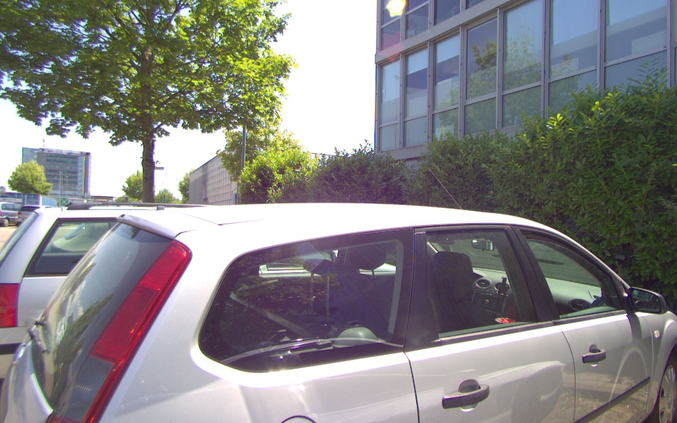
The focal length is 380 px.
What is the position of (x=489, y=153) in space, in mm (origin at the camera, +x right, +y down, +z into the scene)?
(2437, -904, 6268)

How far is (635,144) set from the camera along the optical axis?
4.79 meters

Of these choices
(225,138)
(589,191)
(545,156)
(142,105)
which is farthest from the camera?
(225,138)

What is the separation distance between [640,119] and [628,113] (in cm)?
33

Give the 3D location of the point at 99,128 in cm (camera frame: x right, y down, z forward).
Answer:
(-697, -232, 1103)

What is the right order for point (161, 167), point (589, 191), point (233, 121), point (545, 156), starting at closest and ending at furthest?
1. point (589, 191)
2. point (545, 156)
3. point (233, 121)
4. point (161, 167)

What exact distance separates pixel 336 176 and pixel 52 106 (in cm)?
765

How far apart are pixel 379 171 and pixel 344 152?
1.00m

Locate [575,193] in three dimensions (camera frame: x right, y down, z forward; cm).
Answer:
(316, -23, 519)

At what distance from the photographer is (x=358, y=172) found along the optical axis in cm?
924

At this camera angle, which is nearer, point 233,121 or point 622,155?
point 622,155

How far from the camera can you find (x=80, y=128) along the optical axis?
9867mm

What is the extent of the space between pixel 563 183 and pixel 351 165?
490 cm

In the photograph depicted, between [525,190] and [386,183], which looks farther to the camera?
[386,183]

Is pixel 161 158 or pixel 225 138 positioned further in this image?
pixel 225 138

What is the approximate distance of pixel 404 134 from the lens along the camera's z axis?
13.3 meters

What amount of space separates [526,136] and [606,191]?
4.76 ft

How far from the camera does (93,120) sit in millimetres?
10710

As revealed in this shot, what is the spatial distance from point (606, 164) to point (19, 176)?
292 ft

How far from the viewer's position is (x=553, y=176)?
5.38m

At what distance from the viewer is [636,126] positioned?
482 cm

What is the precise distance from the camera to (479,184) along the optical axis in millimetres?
7408

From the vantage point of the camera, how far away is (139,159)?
8876mm
